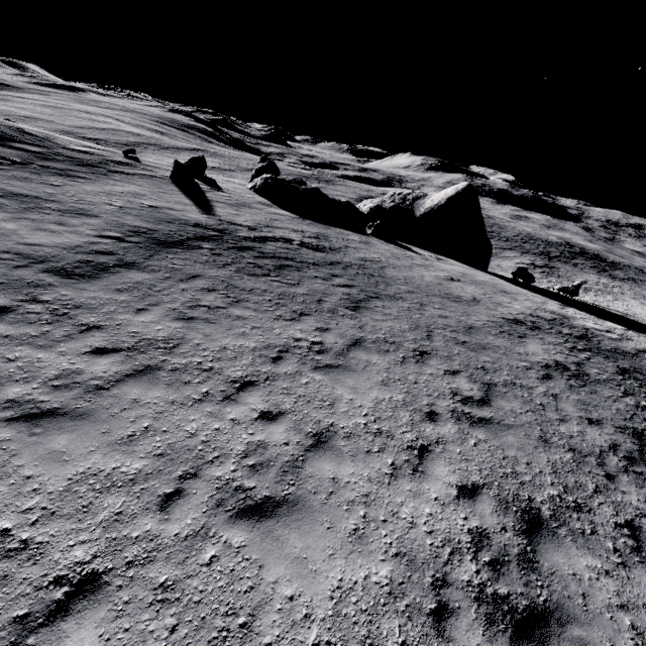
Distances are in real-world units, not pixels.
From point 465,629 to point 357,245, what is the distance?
698 inches

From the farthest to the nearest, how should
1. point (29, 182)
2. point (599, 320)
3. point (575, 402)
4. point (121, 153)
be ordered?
point (121, 153) > point (599, 320) > point (29, 182) > point (575, 402)

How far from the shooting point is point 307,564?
178 inches

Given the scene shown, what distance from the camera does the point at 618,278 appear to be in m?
58.2

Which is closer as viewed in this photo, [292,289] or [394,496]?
[394,496]

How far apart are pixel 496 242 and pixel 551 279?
15554 mm

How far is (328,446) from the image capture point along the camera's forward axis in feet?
20.9

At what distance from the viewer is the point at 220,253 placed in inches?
539

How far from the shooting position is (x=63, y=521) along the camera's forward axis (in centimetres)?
433

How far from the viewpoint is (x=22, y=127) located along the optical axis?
23422mm

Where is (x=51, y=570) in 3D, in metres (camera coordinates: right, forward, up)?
(-3.25, 3.87, -2.97)

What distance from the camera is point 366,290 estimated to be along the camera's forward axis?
13922 mm

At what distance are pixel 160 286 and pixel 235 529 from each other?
319 inches

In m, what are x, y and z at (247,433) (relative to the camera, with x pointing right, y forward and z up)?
(-1.45, 6.22, -2.13)

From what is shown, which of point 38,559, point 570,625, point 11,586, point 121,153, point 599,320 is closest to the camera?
point 11,586

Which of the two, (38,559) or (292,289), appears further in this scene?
(292,289)

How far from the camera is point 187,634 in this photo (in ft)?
12.0

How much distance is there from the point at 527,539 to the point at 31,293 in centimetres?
1250

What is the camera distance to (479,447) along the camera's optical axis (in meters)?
7.30

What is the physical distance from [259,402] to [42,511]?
367 centimetres

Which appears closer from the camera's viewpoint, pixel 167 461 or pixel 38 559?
pixel 38 559

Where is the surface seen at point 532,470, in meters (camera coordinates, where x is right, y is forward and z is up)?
(4.56, 7.03, -3.22)

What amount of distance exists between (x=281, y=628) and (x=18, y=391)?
5979 millimetres
